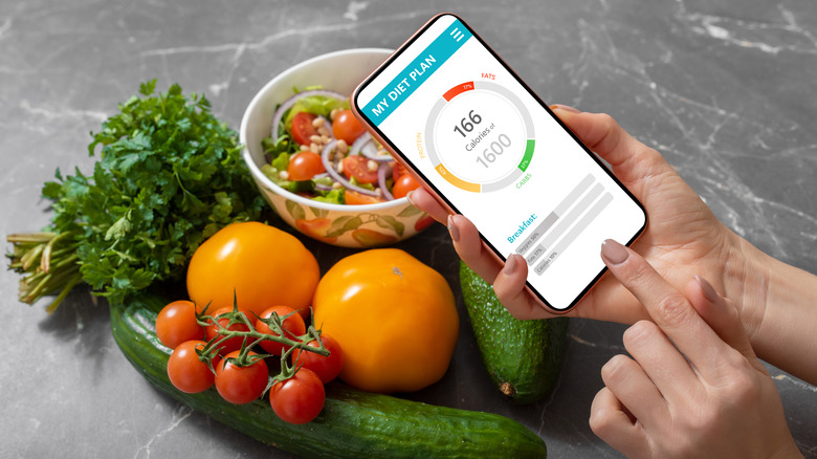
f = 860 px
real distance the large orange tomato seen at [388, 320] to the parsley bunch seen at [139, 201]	164 mm.
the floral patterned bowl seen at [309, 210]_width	121 mm.
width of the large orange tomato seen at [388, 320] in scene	89 mm.
